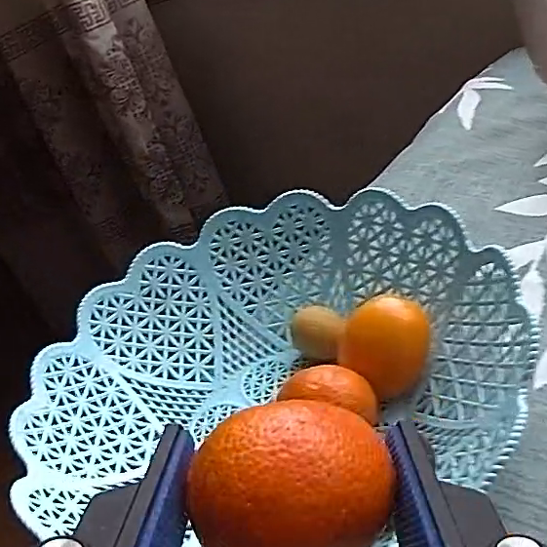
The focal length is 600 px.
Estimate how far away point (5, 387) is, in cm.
173.2
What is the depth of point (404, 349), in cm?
24.0
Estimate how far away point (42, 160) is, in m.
1.24
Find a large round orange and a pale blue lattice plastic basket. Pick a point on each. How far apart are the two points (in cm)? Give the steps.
Large round orange: pixel (286, 485), depth ≈ 9.7 cm
Pale blue lattice plastic basket: pixel (188, 339), depth ≈ 31.3 cm
Gap across the image ≈ 5.3 cm
Depth gap = 31.3 − 9.7 = 21.6 cm
Distance = √(gap across the image² + depth gap²) = √(5.3² + 21.6²) = 22.2 cm
